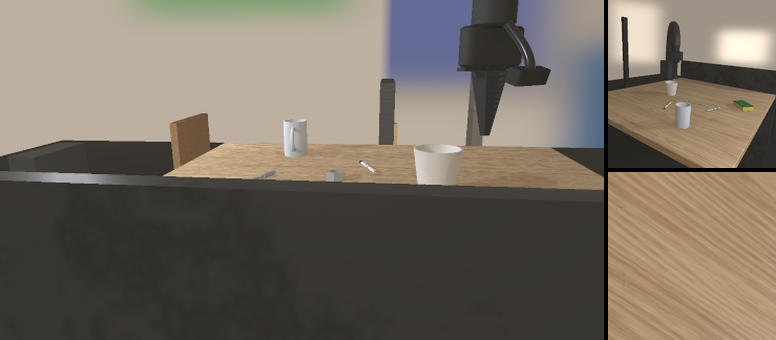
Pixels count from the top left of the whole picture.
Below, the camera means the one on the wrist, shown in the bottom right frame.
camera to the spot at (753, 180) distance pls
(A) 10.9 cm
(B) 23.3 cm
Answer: B
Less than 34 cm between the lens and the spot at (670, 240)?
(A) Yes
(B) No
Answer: A
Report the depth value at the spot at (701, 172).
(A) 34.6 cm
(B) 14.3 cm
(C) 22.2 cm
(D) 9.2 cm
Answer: C
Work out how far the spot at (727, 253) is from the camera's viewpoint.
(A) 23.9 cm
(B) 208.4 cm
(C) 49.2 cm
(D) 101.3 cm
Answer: A
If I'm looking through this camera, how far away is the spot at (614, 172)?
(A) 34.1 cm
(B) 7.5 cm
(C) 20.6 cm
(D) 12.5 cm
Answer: C
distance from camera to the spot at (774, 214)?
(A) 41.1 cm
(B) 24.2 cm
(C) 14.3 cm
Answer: B
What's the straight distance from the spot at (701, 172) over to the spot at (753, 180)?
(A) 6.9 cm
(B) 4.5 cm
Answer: B
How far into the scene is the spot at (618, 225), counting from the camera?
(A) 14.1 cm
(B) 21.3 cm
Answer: B
